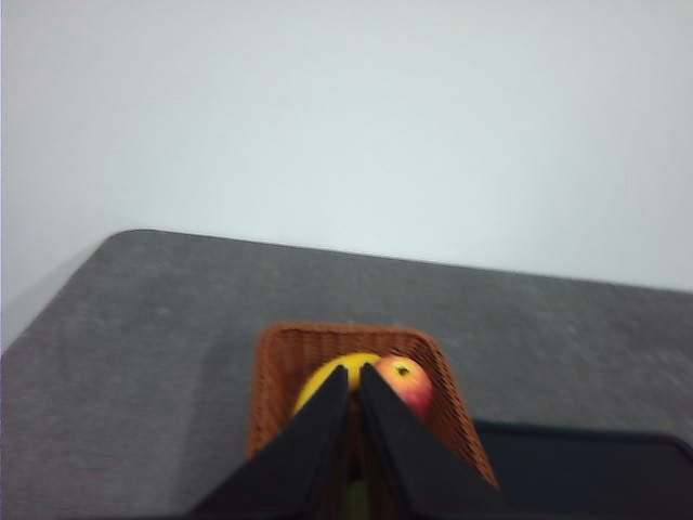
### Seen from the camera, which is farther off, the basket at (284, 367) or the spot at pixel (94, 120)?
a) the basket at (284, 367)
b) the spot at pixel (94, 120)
b

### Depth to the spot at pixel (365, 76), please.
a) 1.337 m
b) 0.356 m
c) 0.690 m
c

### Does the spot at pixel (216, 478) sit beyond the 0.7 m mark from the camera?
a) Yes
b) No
b

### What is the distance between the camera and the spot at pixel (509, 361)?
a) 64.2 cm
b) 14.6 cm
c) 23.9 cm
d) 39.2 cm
a

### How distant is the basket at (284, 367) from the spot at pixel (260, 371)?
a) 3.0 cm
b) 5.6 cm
b

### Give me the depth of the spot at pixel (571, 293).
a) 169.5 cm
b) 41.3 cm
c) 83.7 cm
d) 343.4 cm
c

